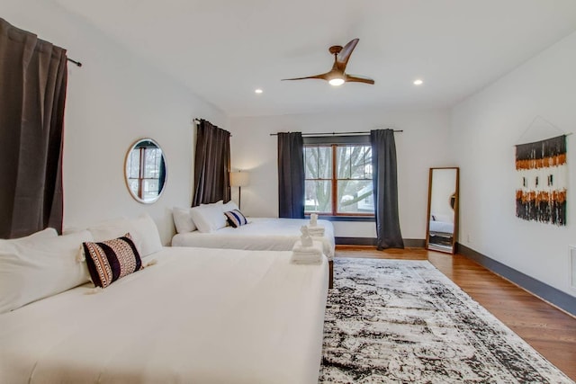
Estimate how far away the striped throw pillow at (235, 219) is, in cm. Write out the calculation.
Opposite edges: (232, 209), (239, 227)
True span ~ 28.4 cm
Span in the image = sqrt((239 - 232)**2 + (227 - 209)**2) = 19 px
Focal length ~ 260 px
Depth = focal length * true span / span in the image = 260 * 28.4 / 19 = 388.6 cm
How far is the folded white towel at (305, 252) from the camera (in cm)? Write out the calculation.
Opposite edges: (291, 253), (323, 253)
True span ~ 26.1 cm
Span in the image = 323 - 291 = 32 px
Depth = focal length * true span / span in the image = 260 * 26.1 / 32 = 212.1 cm
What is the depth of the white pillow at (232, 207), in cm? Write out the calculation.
Opposite edges: (222, 206), (239, 205)
True span ~ 29.6 cm
Span in the image = sqrt((239 - 222)**2 + (206 - 205)**2) = 17 px
Depth = focal length * true span / span in the image = 260 * 29.6 / 17 = 452.7 cm
